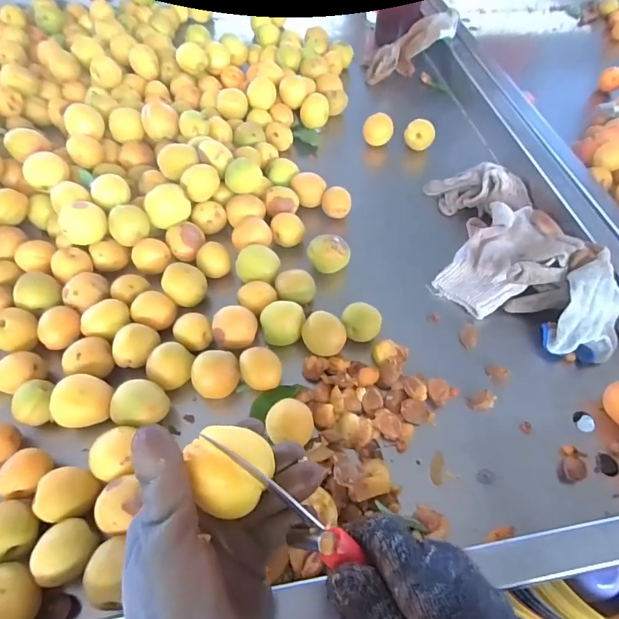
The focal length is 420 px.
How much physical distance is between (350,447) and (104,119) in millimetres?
532

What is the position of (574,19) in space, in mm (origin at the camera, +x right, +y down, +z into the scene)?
(643, -702, 1001)

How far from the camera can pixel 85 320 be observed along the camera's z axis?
404 millimetres

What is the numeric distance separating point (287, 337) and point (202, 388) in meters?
0.09

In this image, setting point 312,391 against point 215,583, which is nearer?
point 215,583

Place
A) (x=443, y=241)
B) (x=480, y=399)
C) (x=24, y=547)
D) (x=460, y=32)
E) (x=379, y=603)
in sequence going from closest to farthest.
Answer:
(x=379, y=603) < (x=24, y=547) < (x=480, y=399) < (x=443, y=241) < (x=460, y=32)

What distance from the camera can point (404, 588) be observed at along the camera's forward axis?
7.11 inches

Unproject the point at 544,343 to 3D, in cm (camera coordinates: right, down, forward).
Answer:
(24.2, 3.5, 42.3)

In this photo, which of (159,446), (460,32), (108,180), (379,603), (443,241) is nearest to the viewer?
(379,603)

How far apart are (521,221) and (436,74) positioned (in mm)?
471

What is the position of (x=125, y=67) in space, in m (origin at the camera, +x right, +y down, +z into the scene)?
(-0.310, -0.408, 0.713)

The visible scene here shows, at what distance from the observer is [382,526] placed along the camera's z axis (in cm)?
20.4

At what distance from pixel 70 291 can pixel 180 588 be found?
1.075ft

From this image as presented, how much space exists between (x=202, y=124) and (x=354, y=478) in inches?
18.79

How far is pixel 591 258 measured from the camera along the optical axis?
1.398 feet

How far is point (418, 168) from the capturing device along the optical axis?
63.6cm

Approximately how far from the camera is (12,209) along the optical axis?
0.47m

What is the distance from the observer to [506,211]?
0.47 metres

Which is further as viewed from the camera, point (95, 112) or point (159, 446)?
point (95, 112)

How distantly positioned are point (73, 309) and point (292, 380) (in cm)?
22.8

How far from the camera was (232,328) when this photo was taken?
1.296 feet

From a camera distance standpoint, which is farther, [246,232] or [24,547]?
[246,232]

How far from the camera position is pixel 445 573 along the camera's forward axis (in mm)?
180
